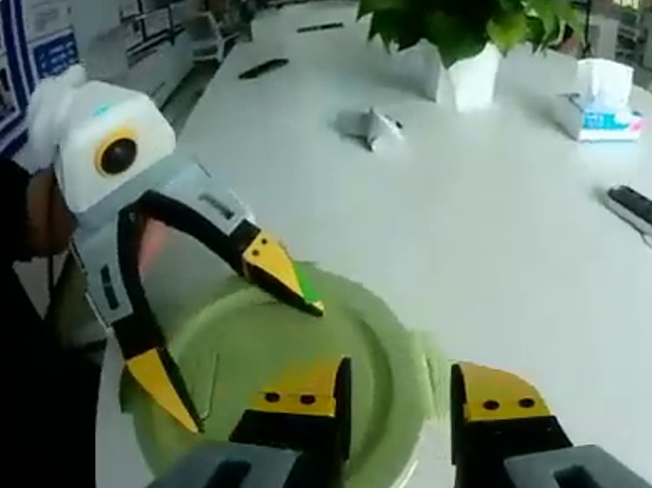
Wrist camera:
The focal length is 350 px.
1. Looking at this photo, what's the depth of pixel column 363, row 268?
About 0.325 m from the camera.
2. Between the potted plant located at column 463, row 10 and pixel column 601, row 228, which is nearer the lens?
Pixel column 601, row 228 is closest.
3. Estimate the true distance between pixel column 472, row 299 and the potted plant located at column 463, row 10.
It's about 0.415 m.
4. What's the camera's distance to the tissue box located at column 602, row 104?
I'd say 0.404 m.
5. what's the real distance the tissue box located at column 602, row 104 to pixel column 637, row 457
I'd say 0.521 m.
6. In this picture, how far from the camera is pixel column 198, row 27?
About 2.915 m from the camera.
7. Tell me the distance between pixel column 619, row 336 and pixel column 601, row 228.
0.148 m or so.
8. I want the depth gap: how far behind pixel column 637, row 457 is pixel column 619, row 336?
Around 0.072 m deeper.
